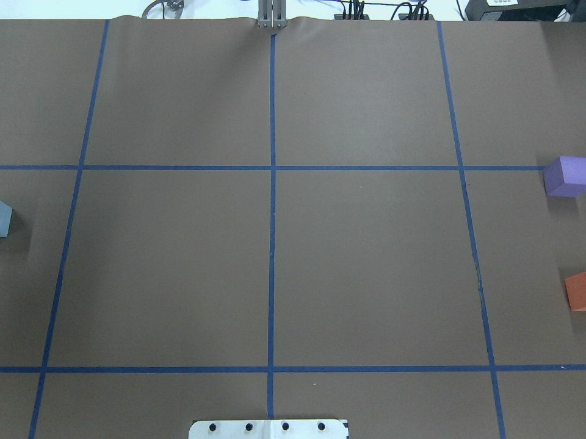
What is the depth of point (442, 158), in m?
0.910
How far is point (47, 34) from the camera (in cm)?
102.1
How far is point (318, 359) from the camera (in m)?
0.764
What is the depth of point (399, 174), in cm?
89.8
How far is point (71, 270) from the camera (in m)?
0.819
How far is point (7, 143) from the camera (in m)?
0.910
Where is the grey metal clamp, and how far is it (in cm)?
(177, 6), 116.9 cm
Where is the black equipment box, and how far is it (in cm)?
(476, 10), 114.2 cm
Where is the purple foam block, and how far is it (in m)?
(564, 176), 0.836 m
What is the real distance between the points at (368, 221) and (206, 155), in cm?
36.7
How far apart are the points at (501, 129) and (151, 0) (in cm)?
98.4
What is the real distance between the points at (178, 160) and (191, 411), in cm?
49.2
